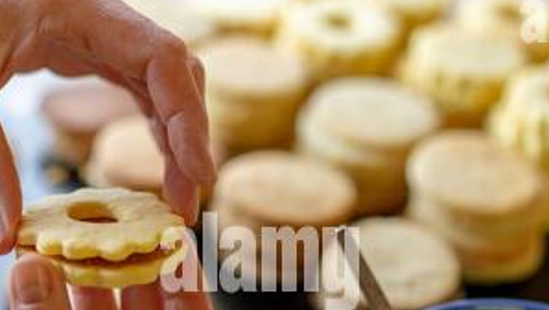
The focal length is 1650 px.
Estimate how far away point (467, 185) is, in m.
0.800
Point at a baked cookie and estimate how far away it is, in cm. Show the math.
Pixel: (105, 237)
Endpoints: (19, 229), (186, 246)
Span in the image = √((186 − 19)² + (246 − 229)²) = 168 px
Real span ≈ 5.8 cm
Depth = focal length × real span ÷ span in the image = 1650 × 5.8 ÷ 168 = 57.0 cm
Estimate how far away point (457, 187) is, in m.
0.798
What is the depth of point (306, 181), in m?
0.811
